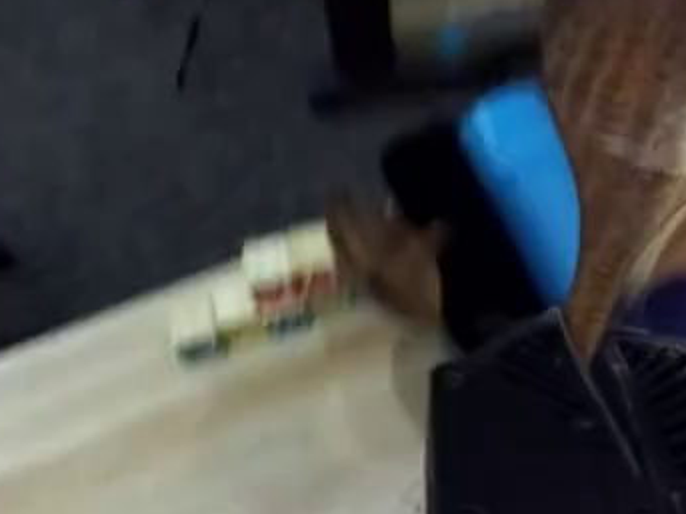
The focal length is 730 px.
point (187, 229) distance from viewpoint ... 1.70 m
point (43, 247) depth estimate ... 1.72 m
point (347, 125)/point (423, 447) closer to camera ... point (423, 447)
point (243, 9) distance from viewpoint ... 2.11 m
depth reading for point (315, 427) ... 0.48 m
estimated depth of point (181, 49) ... 2.04 m
